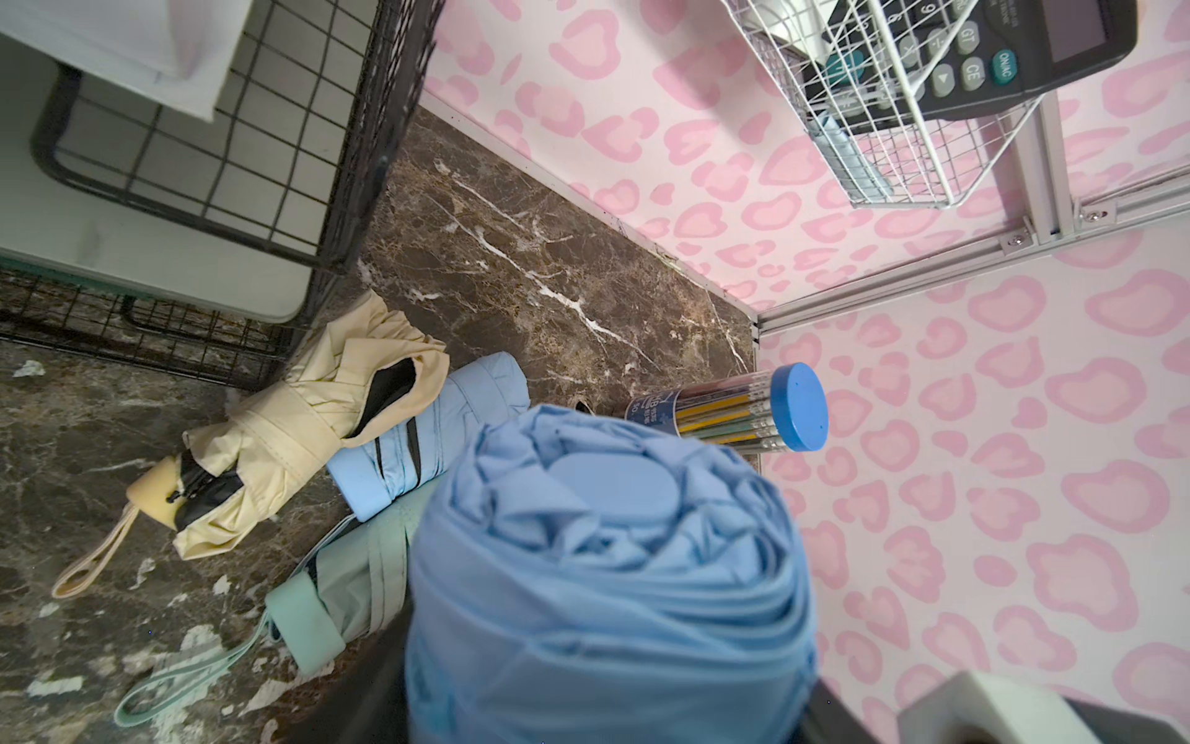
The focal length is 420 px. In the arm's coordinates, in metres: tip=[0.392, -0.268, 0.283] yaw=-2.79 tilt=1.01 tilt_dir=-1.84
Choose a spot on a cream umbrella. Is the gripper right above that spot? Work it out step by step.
Cream umbrella: pixel (309, 413)
Spot straight below the gripper: (319, 540)
Gap right in the image ≈ -0.027 m
Gap up in the image ≈ 0.069 m
Image right, in the arm's axes = (cos(yaw), sin(yaw)) = (cos(-2.79), sin(-2.79)) = (-0.939, -0.344)
Image up, in the arm's axes = (-sin(yaw), cos(yaw)) = (0.344, -0.939)
Move = gap right · image right + gap up · image up = -0.027 · (-0.939, -0.344) + 0.069 · (0.344, -0.939) = (0.049, -0.056) m
Goal = tip + move = (0.392, -0.268) + (0.049, -0.056) = (0.441, -0.324) m
Length of the move = √(0.049² + (-0.056)²) = 0.074 m
Lined up (within 0.02 m)? 0.074 ≥ 0.02, so no
